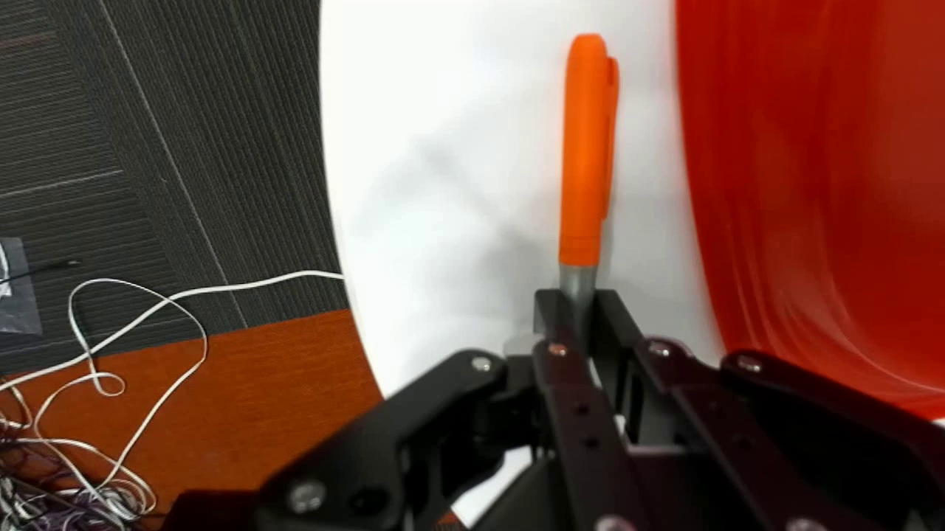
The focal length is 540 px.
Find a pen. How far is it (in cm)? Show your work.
Pixel: (584, 154)
Endpoints: (582, 333), (593, 34)
Size in the image = sqrt((593 - 582)^2 + (333 - 34)^2) = 299 px
Actual size ≈ 8.6 cm
Distance = focal length * actual size / size in the image = 540 * 8.6 / 299 = 15.5 cm
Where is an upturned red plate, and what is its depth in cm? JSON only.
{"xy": [811, 184], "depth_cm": 16.9}
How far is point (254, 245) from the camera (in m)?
0.977
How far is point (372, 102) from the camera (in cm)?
16.6
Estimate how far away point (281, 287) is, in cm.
101.4
